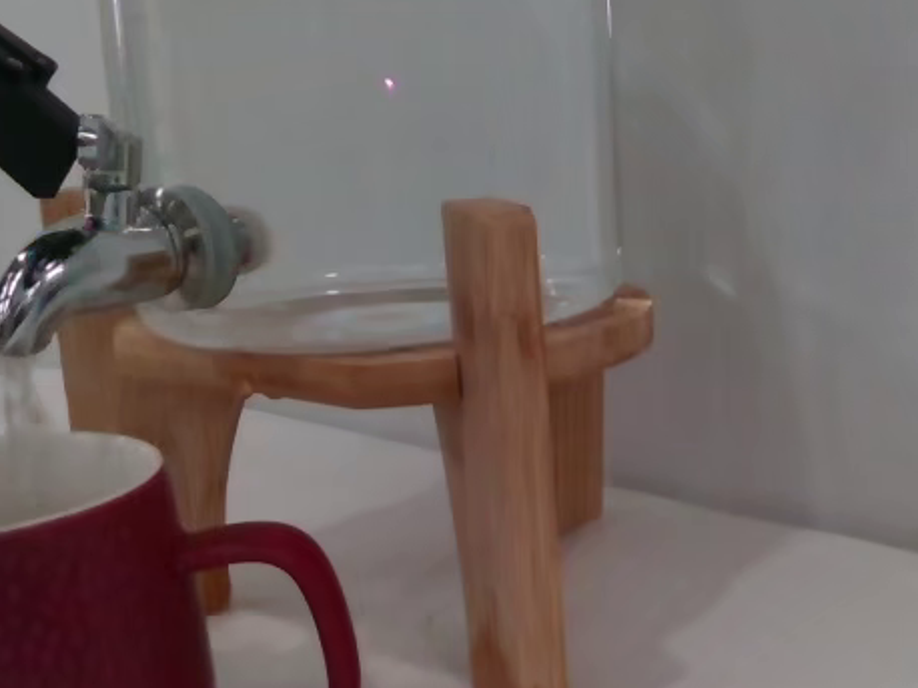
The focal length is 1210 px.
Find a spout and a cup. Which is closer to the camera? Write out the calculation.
Spout: pixel (85, 267), depth ~ 30.7 cm
Cup: pixel (89, 634), depth ~ 26.1 cm
Compare the depths: 26.1 < 30.7
Closer: cup
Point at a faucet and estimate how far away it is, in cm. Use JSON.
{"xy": [143, 243], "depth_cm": 31.7}
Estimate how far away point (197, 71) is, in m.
0.327
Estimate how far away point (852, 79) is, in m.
0.441
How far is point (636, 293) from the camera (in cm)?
40.4
